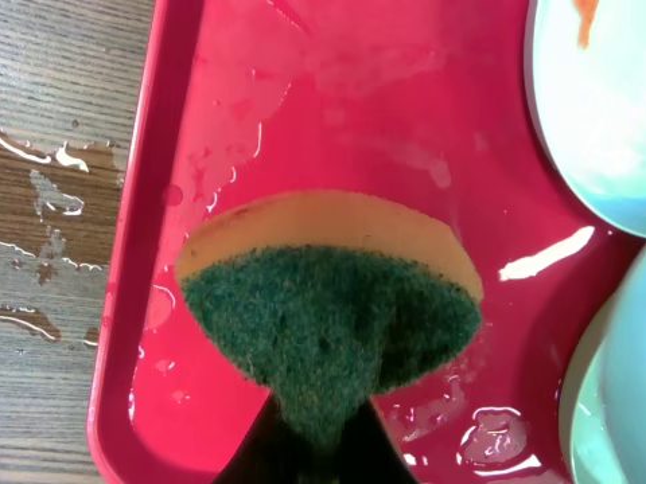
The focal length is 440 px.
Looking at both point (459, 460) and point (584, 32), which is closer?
point (584, 32)

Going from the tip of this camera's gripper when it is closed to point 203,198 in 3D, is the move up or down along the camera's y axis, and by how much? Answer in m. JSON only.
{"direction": "up", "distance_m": 0.052}

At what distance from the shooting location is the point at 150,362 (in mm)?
190

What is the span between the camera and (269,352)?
76 millimetres

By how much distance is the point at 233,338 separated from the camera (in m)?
0.079

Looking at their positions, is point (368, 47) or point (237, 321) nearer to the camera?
point (237, 321)

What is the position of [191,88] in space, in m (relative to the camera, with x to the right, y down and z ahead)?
(-0.052, -0.061, 0.171)

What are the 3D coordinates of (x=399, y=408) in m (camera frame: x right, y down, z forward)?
(0.038, 0.083, 0.219)

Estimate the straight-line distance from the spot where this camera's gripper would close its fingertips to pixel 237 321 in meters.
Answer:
0.030

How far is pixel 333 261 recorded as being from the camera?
76 mm

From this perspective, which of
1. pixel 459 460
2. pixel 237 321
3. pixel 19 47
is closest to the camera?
pixel 237 321

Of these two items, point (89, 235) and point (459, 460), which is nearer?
point (89, 235)

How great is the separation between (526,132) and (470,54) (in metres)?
0.045

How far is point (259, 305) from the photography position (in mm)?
77

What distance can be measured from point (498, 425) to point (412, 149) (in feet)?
0.508

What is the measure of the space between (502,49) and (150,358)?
206mm

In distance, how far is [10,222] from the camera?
0.170m

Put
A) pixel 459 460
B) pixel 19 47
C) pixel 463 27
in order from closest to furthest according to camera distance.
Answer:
pixel 19 47 < pixel 463 27 < pixel 459 460

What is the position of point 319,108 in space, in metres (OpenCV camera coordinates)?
(-0.001, -0.056, 0.182)

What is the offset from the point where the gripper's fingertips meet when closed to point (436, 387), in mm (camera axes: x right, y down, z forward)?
(59, 40, 126)

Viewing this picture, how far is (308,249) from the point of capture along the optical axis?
0.077 metres

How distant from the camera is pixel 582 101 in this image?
20.0 centimetres

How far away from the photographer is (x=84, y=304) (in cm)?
18.1

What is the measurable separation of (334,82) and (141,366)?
147 millimetres

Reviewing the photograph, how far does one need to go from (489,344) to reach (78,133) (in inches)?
8.24

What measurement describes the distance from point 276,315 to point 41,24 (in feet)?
0.515

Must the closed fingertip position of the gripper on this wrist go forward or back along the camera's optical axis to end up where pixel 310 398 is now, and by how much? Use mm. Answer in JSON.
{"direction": "back", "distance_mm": 22}
